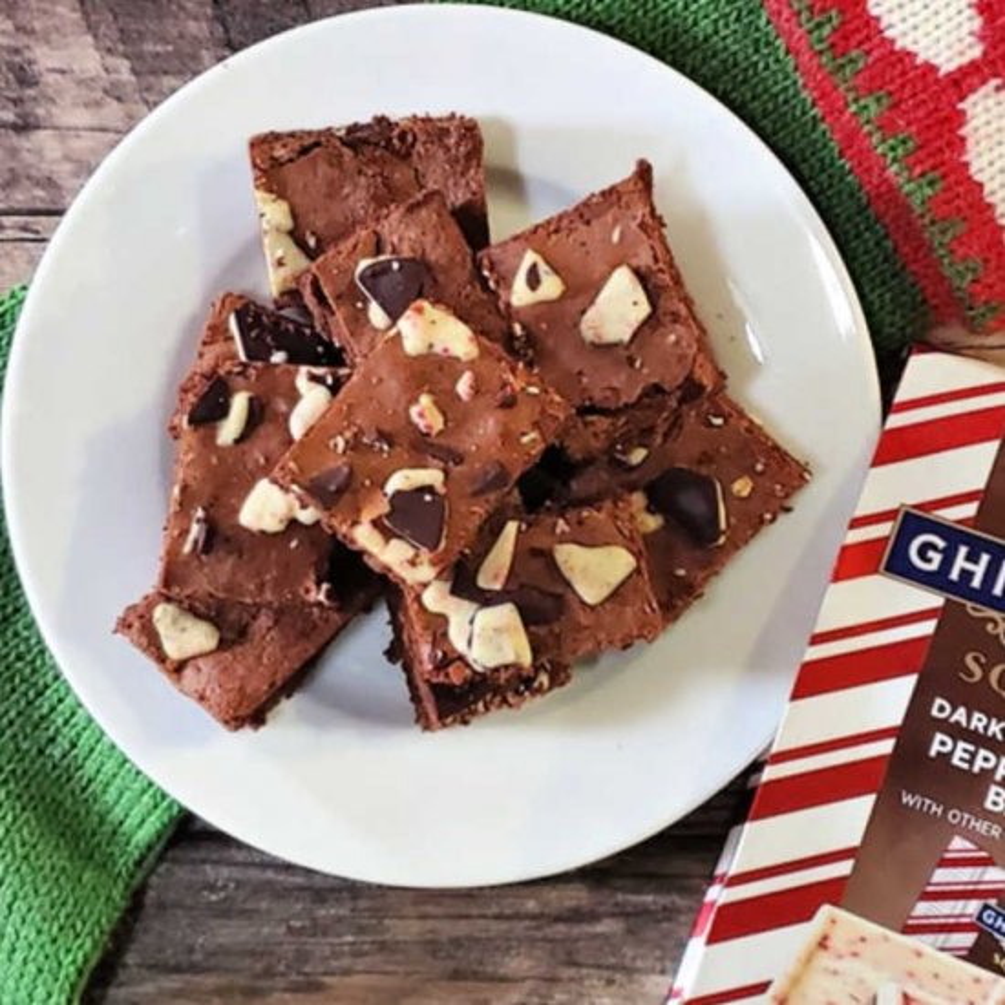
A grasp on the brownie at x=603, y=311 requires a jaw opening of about 6 cm.
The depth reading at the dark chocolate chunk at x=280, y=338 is 64 cm.
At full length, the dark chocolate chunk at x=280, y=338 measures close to 3 cm.
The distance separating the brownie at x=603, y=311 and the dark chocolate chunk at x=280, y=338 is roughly 8 cm.
